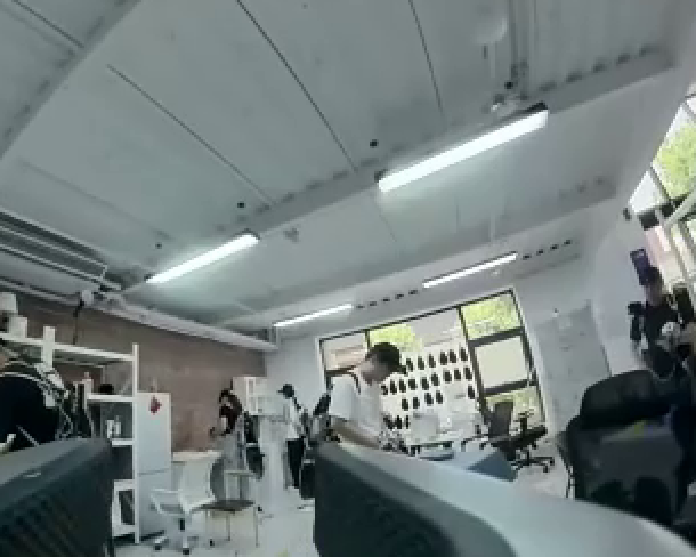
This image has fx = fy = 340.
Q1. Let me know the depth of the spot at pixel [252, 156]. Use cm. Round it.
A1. 242 cm.

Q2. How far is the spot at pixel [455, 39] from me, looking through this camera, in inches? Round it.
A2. 77 in.

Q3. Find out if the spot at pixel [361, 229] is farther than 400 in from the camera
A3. No.

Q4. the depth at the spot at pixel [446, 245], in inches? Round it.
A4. 181 in.

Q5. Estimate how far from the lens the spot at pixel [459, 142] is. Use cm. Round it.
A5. 231 cm.

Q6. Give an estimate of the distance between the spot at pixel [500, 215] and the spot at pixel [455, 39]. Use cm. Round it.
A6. 270 cm.

